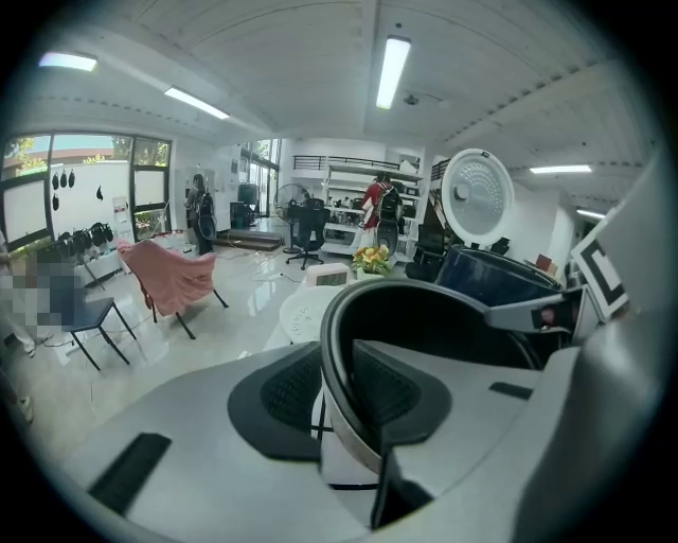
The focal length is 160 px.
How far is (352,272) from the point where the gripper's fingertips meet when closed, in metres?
0.433

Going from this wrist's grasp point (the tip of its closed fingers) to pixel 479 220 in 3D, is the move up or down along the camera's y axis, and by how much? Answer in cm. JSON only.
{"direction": "up", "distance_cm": 18.0}

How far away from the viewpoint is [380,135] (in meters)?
2.749

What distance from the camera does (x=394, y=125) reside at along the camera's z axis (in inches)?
95.11

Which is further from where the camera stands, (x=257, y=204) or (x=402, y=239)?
(x=257, y=204)

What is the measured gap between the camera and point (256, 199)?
4510 millimetres

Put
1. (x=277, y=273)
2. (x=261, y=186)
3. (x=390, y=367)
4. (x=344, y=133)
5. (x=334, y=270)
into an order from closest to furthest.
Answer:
(x=390, y=367) < (x=334, y=270) < (x=277, y=273) < (x=344, y=133) < (x=261, y=186)

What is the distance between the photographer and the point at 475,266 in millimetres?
222

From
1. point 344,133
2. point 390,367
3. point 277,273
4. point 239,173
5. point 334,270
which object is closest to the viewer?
point 390,367

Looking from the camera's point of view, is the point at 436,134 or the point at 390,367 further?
the point at 436,134

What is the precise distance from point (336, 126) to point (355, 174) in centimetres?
111.5

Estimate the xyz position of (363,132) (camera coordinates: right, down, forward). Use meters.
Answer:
(0.586, -2.801, 2.760)

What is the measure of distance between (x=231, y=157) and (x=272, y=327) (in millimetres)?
4685

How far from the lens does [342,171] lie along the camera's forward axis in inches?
120.90

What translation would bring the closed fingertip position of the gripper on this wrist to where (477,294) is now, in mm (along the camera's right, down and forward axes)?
(226, -5, 102)

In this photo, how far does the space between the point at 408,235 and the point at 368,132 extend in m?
2.374

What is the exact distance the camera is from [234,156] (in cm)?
351.1

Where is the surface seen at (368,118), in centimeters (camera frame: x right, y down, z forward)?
(59.4, -272.0, 230.3)

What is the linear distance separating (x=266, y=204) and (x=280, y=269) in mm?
3451

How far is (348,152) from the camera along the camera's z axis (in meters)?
4.114

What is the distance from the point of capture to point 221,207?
3.472m

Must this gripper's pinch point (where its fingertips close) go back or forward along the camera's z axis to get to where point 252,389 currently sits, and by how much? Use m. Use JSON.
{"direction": "back", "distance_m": 0.058}

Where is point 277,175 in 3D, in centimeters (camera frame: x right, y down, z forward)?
(-190.5, -289.9, 460.0)

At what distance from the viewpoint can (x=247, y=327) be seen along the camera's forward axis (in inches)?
50.65

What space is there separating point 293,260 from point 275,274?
63.9 cm

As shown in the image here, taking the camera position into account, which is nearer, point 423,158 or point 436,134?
point 436,134

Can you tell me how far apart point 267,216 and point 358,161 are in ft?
11.043
